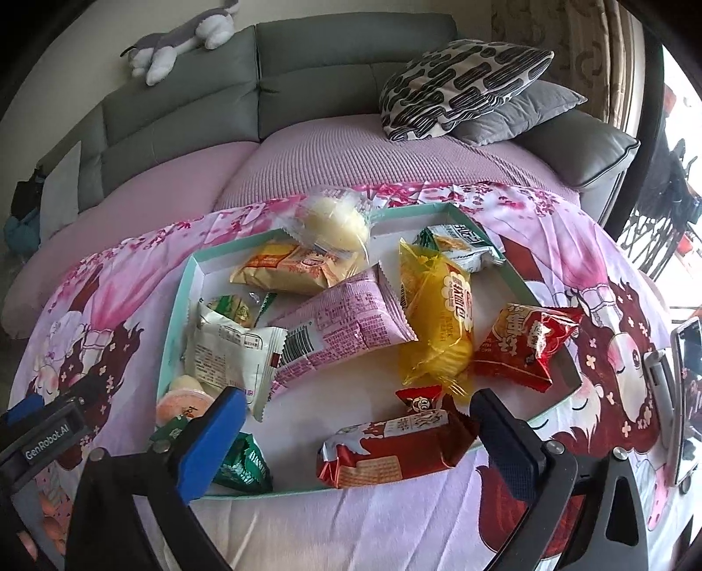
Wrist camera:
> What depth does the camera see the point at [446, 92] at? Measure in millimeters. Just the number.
381
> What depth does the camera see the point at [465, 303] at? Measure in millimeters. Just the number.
161
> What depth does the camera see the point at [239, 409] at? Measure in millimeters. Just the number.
99
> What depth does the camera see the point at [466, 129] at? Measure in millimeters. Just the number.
439
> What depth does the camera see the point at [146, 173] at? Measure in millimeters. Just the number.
658
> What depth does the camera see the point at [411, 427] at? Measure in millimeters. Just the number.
117
